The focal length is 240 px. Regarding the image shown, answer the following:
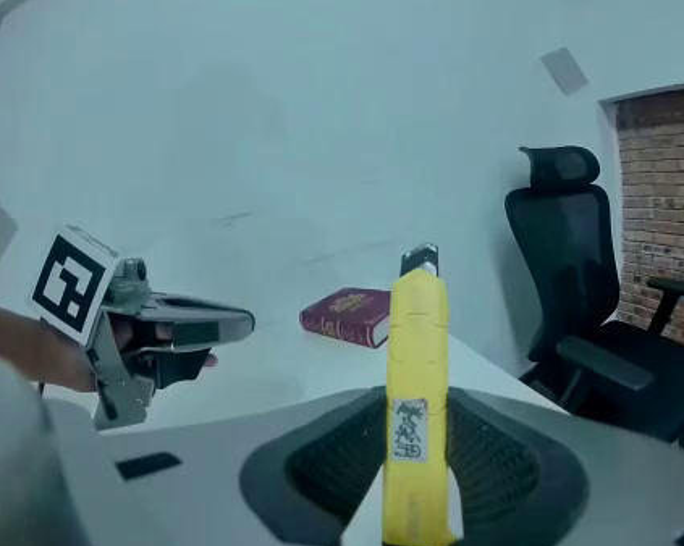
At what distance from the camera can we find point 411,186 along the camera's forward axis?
693 mm

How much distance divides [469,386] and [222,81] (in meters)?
0.872

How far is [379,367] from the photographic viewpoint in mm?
399

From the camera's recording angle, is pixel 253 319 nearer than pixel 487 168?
Yes

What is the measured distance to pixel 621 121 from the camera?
1.884ft

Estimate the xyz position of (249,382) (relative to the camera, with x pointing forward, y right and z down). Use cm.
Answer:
(44.8, -17.9, 20.0)

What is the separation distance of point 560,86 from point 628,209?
749 mm

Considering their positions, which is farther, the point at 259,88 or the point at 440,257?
the point at 440,257

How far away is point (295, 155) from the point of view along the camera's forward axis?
624 millimetres

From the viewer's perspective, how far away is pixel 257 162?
2.006ft

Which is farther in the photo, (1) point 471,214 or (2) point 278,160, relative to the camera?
(1) point 471,214

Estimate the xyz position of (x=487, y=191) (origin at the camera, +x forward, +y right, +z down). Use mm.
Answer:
(741, 506, -300)

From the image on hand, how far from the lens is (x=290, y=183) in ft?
2.085

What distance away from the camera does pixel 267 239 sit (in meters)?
0.652

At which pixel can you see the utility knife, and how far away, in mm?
(416, 373), 98 mm

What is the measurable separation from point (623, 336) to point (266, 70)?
149.5cm

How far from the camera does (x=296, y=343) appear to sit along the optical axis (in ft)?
1.834

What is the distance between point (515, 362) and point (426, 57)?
1.335m
